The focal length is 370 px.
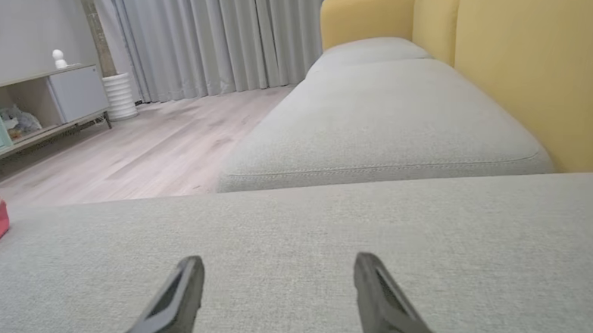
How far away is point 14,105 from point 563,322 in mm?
3054

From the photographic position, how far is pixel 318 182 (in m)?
0.63

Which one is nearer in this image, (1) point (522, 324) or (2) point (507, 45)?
(1) point (522, 324)

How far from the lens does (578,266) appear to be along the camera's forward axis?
248 millimetres

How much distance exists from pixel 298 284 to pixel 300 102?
0.77 m

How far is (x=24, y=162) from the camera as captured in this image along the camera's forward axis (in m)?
2.38

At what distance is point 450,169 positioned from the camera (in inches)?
23.18

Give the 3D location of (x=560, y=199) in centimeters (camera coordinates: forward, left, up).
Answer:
(34.9, -24.0, -3.0)

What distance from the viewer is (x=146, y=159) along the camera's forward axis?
2079mm

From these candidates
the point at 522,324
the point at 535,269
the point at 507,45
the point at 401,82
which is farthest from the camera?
the point at 401,82

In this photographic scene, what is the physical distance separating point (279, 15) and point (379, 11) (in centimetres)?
119.7

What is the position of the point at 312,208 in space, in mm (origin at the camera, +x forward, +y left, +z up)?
(381, -16, -43)

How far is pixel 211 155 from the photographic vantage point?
1967mm

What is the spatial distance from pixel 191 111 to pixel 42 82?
1095 millimetres

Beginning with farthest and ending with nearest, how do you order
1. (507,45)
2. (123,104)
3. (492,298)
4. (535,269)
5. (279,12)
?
(279,12)
(123,104)
(507,45)
(535,269)
(492,298)

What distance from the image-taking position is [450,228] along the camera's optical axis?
0.31 meters

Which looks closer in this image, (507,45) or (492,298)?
(492,298)

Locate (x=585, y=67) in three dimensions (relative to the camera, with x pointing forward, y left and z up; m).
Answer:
(0.599, -0.428, 0.144)

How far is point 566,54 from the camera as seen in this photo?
65.7 cm

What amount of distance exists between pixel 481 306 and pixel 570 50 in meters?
0.60

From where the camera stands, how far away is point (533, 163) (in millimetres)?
583

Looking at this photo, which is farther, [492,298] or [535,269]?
[535,269]

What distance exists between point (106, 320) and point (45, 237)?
0.21 m
